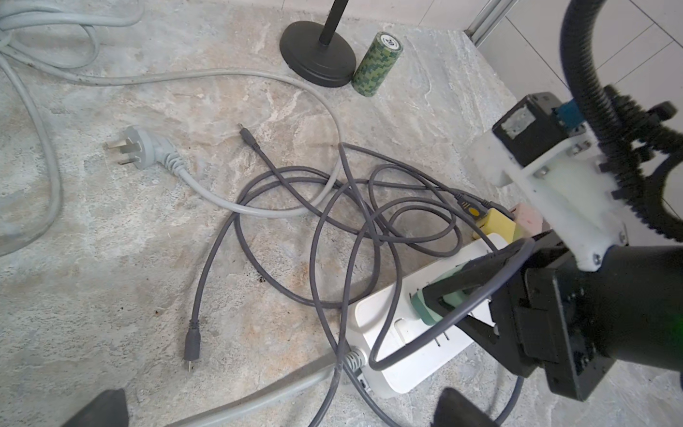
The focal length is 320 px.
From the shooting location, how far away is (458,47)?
684 mm

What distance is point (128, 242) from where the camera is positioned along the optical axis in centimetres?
23.1

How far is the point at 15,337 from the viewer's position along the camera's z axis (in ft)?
0.563

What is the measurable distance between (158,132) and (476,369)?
37.0cm

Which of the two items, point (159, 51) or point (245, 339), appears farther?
point (159, 51)

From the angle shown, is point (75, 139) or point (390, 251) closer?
point (75, 139)

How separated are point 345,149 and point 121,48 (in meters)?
0.272

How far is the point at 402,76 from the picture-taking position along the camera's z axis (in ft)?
1.772

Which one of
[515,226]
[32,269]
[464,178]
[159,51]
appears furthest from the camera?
[464,178]

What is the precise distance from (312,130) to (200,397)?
28.3cm

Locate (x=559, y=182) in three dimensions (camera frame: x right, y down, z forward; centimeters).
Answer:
(12.1, -1.7, 21.4)

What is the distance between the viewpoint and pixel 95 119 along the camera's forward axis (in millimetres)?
263

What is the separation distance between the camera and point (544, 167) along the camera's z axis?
0.217m

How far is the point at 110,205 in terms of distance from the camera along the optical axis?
0.775 feet

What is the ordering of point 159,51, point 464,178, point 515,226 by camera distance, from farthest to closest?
point 464,178
point 515,226
point 159,51

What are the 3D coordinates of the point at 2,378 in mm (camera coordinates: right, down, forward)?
(-206, 95, 160)

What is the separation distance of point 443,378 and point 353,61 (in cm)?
38.4

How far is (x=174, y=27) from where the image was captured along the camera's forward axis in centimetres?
36.5

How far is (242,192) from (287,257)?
0.240 ft

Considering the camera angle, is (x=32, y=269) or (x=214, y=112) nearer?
(x=32, y=269)

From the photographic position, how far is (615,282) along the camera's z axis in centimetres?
19.7

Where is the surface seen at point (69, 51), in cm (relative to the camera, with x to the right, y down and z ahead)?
(-27.3, -15.4, 28.1)

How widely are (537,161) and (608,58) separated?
1.824 ft
